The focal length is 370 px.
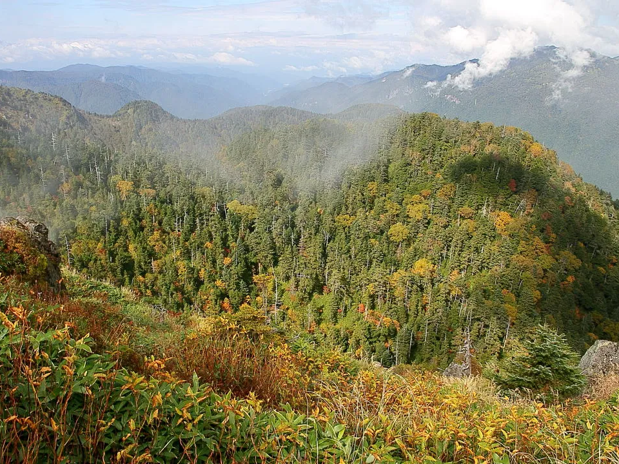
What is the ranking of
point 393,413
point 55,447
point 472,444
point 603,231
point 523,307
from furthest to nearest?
1. point 603,231
2. point 523,307
3. point 393,413
4. point 472,444
5. point 55,447

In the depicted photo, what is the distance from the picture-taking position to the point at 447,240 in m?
76.7

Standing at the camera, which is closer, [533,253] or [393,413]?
[393,413]

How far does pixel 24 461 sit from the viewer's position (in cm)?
202

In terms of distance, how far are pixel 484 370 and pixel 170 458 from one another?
15.6 m

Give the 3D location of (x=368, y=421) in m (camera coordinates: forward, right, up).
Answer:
(3.26, 0.52, -1.68)

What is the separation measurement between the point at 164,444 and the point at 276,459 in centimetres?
85

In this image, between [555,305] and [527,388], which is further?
[555,305]

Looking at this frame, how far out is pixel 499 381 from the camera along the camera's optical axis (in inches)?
472

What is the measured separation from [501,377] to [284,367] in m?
10.5

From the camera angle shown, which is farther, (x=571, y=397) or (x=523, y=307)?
(x=523, y=307)

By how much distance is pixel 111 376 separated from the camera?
2675 mm

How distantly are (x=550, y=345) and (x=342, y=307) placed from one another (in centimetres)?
6336

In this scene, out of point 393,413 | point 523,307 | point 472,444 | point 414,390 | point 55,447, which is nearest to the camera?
point 55,447

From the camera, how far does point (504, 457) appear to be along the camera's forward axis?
3.12m

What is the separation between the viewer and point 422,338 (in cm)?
6286

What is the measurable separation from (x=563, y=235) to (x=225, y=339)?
82729mm

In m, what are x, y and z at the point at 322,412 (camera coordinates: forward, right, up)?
(3.86, 0.14, -1.90)

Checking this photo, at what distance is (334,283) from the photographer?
77124 millimetres

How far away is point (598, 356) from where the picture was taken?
48.1 feet

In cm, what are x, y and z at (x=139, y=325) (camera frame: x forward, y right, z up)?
(803, -371, -204)

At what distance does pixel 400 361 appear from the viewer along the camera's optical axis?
60131mm

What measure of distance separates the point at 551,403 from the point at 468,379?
2.44 meters
